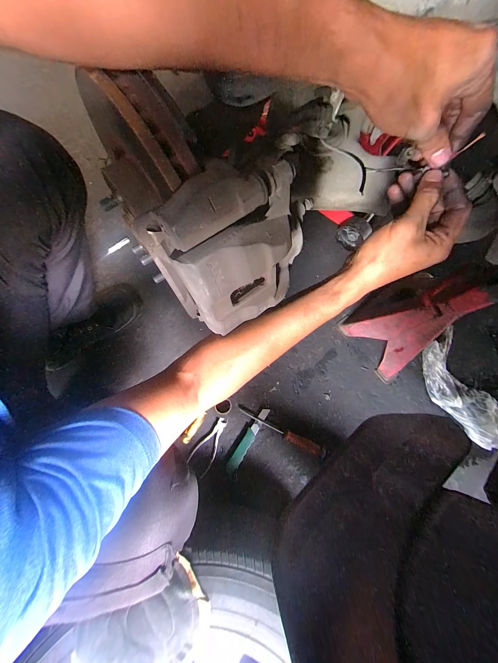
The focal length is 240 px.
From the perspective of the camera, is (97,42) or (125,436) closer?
(97,42)

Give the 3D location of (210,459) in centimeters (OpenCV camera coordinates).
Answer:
(-9.5, 32.0, 60.2)

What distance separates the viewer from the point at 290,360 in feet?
2.20

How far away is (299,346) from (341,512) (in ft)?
1.24

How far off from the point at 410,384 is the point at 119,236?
0.95 m

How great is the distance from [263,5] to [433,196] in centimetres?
21.3

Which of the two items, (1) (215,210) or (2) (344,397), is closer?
(1) (215,210)

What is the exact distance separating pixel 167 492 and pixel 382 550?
28.4 cm

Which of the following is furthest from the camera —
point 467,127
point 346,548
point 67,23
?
point 346,548

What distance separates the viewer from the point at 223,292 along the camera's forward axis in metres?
0.23

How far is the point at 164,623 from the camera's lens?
0.36 meters

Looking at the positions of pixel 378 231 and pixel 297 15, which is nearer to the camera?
pixel 297 15

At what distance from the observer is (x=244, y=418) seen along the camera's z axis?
0.63m

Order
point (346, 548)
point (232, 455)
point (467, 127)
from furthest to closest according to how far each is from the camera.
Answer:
point (232, 455) → point (346, 548) → point (467, 127)

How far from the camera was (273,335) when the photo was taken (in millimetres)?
307

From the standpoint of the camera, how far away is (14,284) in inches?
13.92

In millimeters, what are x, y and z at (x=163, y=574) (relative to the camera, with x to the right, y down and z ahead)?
(-89, 253, 252)

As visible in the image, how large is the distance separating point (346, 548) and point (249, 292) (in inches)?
14.49

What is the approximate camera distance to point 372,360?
66.8 centimetres

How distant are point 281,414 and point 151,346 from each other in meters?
0.40

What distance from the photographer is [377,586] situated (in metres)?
0.24

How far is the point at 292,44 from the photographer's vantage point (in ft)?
0.54

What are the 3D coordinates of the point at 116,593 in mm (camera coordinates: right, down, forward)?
(-127, 252, 232)
